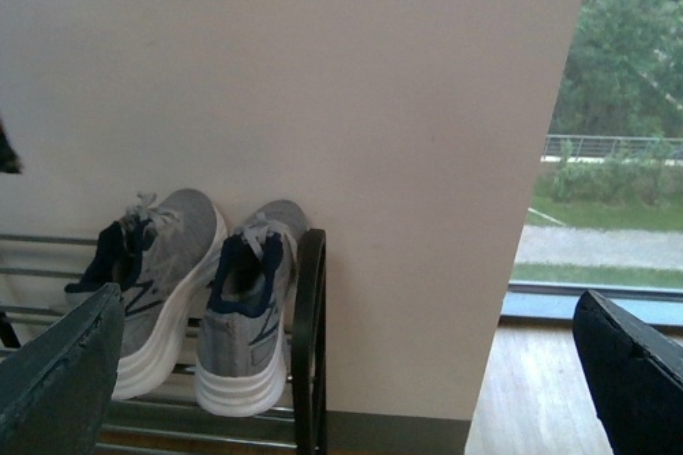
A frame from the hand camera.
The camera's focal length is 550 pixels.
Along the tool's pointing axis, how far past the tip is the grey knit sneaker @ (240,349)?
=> Around 273 mm
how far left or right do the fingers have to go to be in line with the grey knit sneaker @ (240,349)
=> 68 mm to the left
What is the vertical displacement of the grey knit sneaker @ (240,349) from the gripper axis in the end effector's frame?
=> 308 mm down
